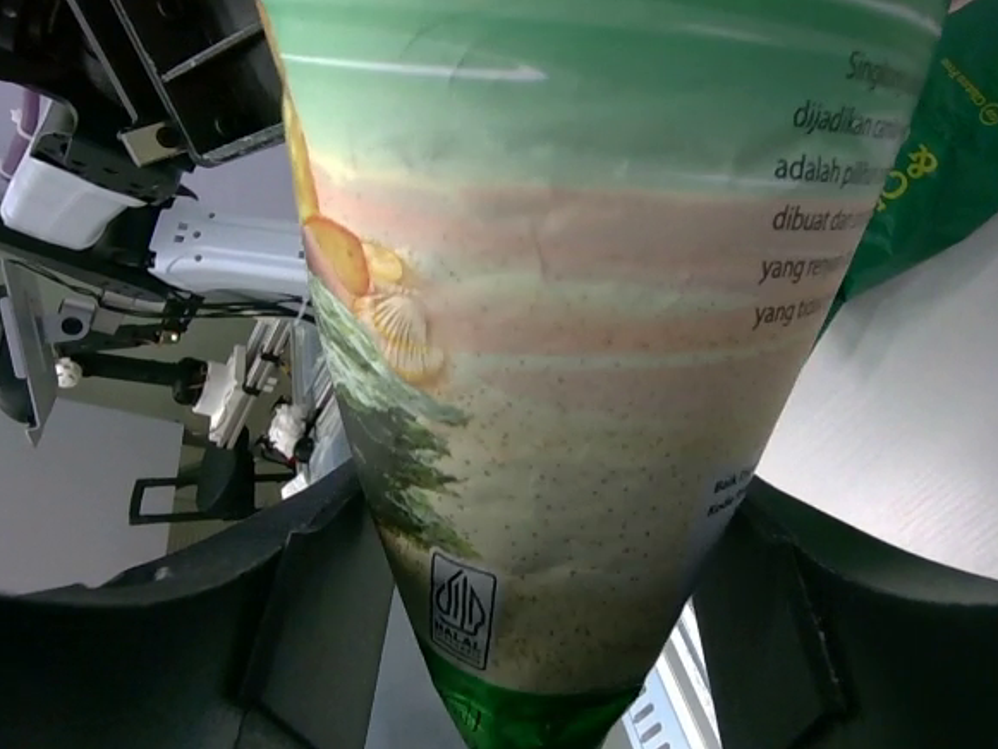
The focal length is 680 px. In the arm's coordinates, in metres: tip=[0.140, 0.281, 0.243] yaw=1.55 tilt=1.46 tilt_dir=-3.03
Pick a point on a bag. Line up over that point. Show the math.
Bag: pixel (595, 164)
Going straight down, the gripper lands at: (983, 582)
Offset right in the image ≈ 0.075 m, ignoring height (the point only appears left of the landing spot because of the viewpoint)
Offset up in the image ≈ -0.007 m, ignoring height (the point only appears above the landing spot because of the viewpoint)
Image right, in the arm's axes = (cos(yaw), sin(yaw)) = (cos(1.55), sin(1.55)) = (0.021, 1.000)
Image up, in the arm's axes = (-sin(yaw), cos(yaw)) = (-1.000, 0.021)
Move = offset right × image right + offset up × image up = 0.075 × (0.021, 1.000) + (-0.007) × (-1.000, 0.021) = (0.009, 0.075) m
Goal = tip + move = (0.140, 0.281) + (0.009, 0.075) = (0.149, 0.356) m
Length of the move = √(0.009² + 0.075²) = 0.076 m
Lined up already (within 0.02 m)? 0.076 ≥ 0.02, so no
